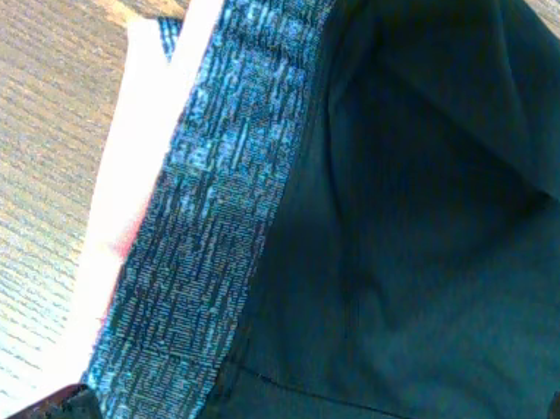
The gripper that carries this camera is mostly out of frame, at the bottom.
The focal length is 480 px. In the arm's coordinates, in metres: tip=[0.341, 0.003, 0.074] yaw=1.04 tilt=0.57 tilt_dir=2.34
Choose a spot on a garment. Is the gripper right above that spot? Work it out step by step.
Garment: at (468, 219)
Going straight down, the gripper lands at: (287, 351)
Offset right in the picture ≈ 0.072 m
Offset up in the picture ≈ 0.051 m
Picture right, in the arm's axes = (cos(yaw), sin(yaw)) = (cos(1.04), sin(1.04)) = (0.506, 0.862)
Picture up, in the arm's axes = (-sin(yaw), cos(yaw)) = (-0.862, 0.506)
Move = offset right × picture right + offset up × picture up = 0.072 × (0.506, 0.862) + 0.051 × (-0.862, 0.506) = (-0.008, 0.088) m
Goal = tip + move = (0.341, 0.003) + (-0.008, 0.088) = (0.333, 0.091) m
Distance to move = √((-0.008)² + 0.088²) = 0.088 m
Lined up (within 0.02 m)? 0.088 ≥ 0.02, so no
